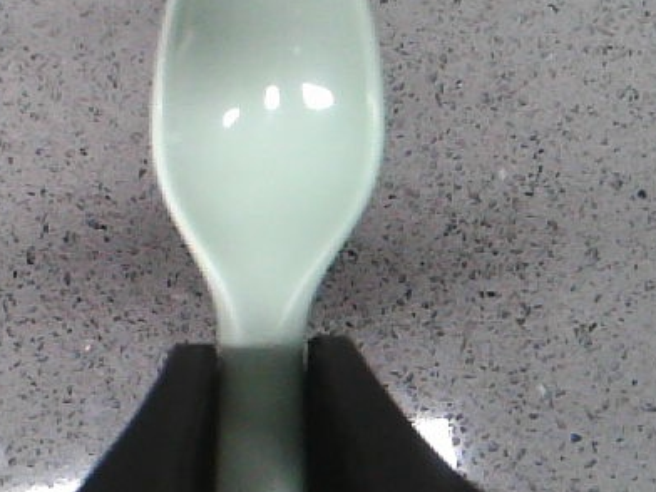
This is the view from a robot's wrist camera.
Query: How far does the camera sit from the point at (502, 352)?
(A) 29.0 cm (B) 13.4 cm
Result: (A)
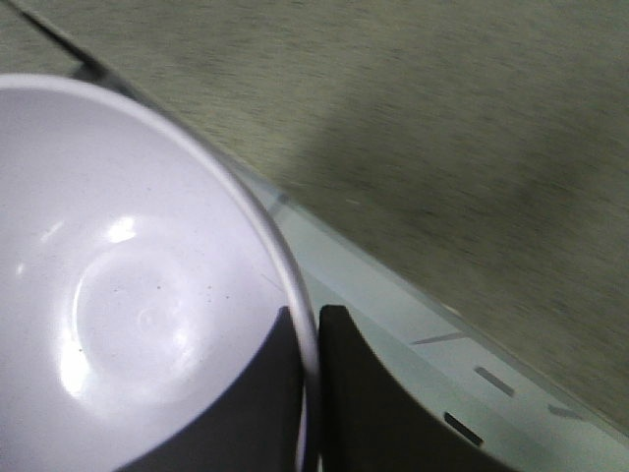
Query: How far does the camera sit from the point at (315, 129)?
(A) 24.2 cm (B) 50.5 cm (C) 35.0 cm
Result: (C)
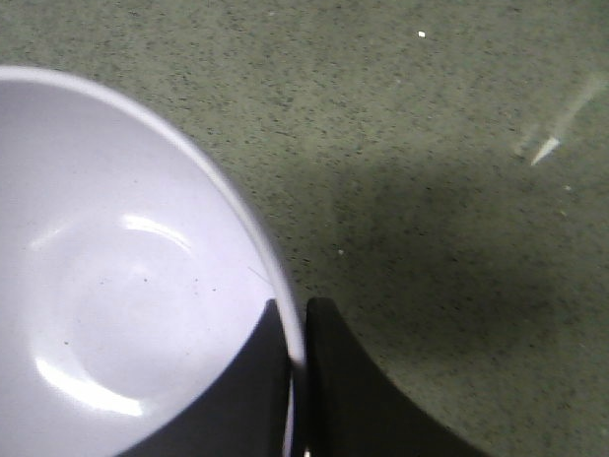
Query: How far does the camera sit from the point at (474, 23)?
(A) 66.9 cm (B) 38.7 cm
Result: (B)
